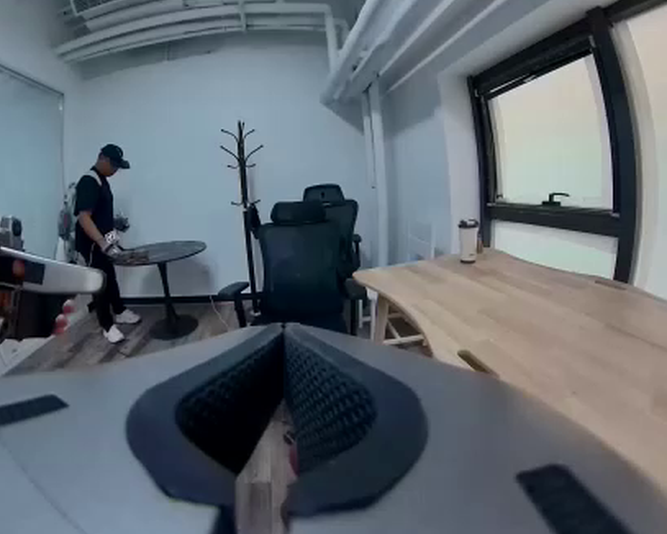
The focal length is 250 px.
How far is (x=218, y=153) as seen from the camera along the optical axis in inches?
76.36

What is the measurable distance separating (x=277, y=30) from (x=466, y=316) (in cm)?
274.2

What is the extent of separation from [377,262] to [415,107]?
1288mm

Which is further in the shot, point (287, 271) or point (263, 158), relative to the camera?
point (263, 158)

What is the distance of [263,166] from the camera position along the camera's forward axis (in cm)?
206.0

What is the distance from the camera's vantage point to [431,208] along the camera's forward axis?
1.65 meters

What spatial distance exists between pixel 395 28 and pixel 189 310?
279.0 centimetres

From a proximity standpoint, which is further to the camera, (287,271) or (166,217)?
(166,217)

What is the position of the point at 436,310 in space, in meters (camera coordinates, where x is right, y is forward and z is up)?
(0.304, 0.740, -0.134)

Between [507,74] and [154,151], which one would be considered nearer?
[507,74]

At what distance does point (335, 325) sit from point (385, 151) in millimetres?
1500

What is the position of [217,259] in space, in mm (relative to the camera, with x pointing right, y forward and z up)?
(-1116, 2245, 39)

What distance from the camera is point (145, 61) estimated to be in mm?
1462

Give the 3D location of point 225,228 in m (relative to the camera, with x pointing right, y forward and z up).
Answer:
(-1.011, 2.162, 0.336)

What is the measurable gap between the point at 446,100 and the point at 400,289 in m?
1.21

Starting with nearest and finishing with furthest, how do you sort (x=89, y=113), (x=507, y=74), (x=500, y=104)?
(x=507, y=74) < (x=500, y=104) < (x=89, y=113)

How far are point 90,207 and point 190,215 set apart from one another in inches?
35.86

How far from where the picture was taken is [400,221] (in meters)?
2.09

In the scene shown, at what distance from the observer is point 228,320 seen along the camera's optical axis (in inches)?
83.96

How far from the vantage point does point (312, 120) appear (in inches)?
79.93

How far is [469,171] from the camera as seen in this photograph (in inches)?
55.71

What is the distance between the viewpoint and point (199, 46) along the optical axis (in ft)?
5.11

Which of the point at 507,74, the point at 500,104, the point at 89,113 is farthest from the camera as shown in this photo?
the point at 89,113
